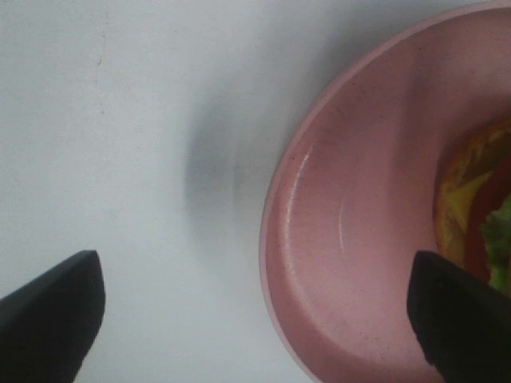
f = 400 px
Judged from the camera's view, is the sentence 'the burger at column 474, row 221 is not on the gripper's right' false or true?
False.
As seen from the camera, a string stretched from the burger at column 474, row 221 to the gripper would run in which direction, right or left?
Left.
